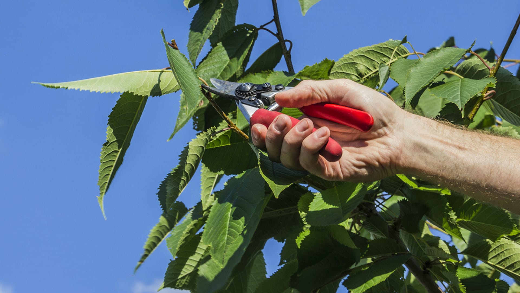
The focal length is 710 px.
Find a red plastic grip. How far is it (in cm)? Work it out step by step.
Location: (325, 152)
Edges: (255, 112), (341, 153)
Apparent size = √((341 − 255)² + (153 − 112)²) = 95 px
Real size ≈ 10.3 cm
Depth = focal length × real size / apparent size = 710 × 10.3 / 95 = 77.0 cm
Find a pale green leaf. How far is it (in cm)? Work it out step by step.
Location: (126, 83)
Edges: (35, 83), (176, 82)
Apparent size = √((176 − 35)² + (83 − 82)²) = 141 px
Real size ≈ 17.3 cm
Depth = focal length × real size / apparent size = 710 × 17.3 / 141 = 87.1 cm
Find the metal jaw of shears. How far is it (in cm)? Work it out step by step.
Location: (248, 95)
Edges: (202, 86), (281, 107)
Apparent size = √((281 − 202)² + (107 − 86)²) = 82 px
Real size ≈ 9.8 cm
Depth = focal length × real size / apparent size = 710 × 9.8 / 82 = 84.9 cm
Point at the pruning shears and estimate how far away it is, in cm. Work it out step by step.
Location: (266, 115)
Edges: (202, 86), (369, 130)
Apparent size = √((369 − 202)² + (130 − 86)²) = 173 px
Real size ≈ 20.3 cm
Depth = focal length × real size / apparent size = 710 × 20.3 / 173 = 83.3 cm
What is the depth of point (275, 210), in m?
0.90
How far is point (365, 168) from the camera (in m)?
0.83
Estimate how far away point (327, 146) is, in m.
0.75
